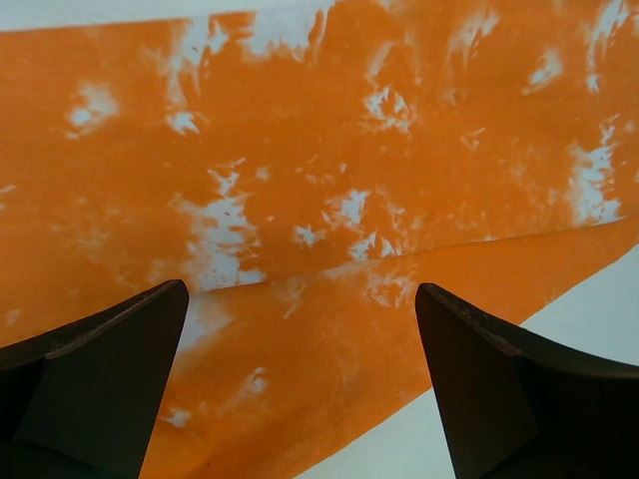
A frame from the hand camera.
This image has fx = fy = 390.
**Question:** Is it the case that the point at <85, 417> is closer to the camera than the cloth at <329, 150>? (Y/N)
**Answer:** Y

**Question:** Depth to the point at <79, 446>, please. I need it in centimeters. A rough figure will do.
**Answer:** 8 centimeters

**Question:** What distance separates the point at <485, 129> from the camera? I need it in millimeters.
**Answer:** 278 millimeters

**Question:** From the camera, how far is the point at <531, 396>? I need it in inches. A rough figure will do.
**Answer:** 3 inches

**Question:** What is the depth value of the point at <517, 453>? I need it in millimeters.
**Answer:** 77 millimeters

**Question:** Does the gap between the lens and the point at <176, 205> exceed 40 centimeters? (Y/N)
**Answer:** N

